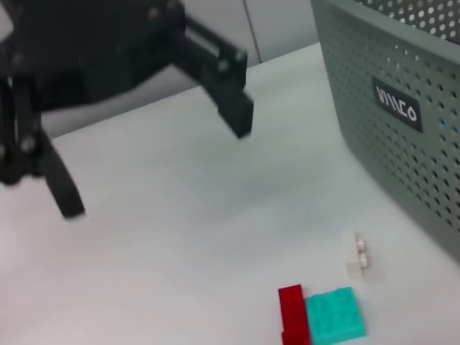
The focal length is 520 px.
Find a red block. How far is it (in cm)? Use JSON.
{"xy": [292, 316], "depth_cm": 32.2}
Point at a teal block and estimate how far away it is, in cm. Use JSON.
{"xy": [335, 316], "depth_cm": 31.5}
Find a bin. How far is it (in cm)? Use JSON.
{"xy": [445, 131], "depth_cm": 27.9}
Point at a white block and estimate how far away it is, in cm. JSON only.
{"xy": [354, 254], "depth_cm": 34.8}
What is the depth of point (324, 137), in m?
0.502
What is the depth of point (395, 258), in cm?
35.5
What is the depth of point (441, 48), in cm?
24.5
